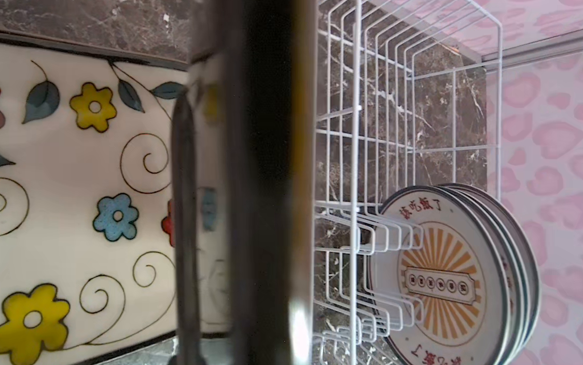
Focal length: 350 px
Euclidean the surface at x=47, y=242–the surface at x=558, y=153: 38 inches
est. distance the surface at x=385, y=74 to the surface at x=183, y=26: 14 inches
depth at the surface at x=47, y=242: 8 inches
